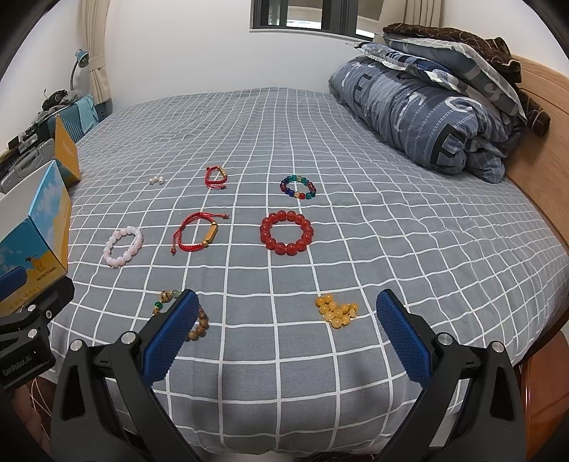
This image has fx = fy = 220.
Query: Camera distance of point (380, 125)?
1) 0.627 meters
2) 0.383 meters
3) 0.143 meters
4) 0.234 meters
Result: 1) 0.627 meters
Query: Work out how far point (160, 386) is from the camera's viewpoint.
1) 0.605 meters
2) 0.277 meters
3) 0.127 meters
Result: 3) 0.127 meters
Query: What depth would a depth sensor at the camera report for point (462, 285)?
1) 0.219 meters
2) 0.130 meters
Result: 1) 0.219 meters
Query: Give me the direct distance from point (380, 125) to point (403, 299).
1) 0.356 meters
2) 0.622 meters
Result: 2) 0.622 meters
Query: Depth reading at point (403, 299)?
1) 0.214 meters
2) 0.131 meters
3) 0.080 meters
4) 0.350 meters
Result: 1) 0.214 meters
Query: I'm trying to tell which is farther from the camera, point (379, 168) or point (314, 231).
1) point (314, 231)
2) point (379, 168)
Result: 2) point (379, 168)
